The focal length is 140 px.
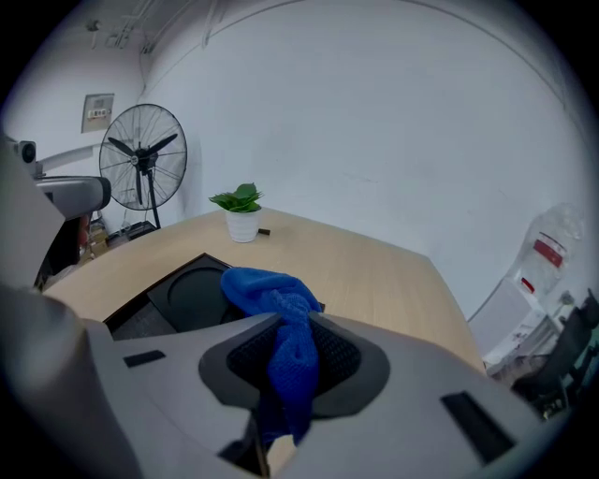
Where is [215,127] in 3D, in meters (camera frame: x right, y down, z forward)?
(-0.502, -0.684, 0.642)

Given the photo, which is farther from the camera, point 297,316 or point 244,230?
point 244,230

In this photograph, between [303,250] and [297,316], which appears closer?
[297,316]

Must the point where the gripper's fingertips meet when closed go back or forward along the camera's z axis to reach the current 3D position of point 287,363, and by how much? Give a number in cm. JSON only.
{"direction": "back", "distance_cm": 3.3}

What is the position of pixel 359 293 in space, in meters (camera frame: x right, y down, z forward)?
(0.131, 0.113, 0.282)

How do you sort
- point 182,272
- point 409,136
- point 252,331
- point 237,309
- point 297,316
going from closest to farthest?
point 252,331 < point 297,316 < point 237,309 < point 182,272 < point 409,136

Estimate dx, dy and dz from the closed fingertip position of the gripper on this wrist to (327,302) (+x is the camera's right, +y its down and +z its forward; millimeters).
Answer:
(60, 63, 145)

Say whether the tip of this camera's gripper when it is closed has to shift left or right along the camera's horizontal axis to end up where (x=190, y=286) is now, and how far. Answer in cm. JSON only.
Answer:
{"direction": "left", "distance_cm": 12.3}

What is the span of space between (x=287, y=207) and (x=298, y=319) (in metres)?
0.63

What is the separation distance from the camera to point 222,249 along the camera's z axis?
1.133 ft

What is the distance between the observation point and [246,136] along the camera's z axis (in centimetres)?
60.5

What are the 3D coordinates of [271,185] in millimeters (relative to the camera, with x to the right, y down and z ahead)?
(-135, -274, 666)

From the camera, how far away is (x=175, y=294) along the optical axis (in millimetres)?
125

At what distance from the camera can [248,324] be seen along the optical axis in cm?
8.4

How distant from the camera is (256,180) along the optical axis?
0.69m

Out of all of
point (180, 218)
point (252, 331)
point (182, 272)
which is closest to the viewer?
point (252, 331)

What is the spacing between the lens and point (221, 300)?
0.14 m

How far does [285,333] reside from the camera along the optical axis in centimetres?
9.2

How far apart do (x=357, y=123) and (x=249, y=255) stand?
0.60 meters

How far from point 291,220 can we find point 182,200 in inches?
44.58

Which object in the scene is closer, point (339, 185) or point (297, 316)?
point (297, 316)

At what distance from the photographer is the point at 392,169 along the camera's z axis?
17.48 inches

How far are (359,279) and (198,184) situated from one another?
1.15 m

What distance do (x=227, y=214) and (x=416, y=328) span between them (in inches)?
19.68

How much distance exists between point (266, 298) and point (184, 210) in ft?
4.66

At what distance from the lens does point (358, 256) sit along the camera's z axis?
41.8 cm

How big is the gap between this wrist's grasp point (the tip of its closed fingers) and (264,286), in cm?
2.9
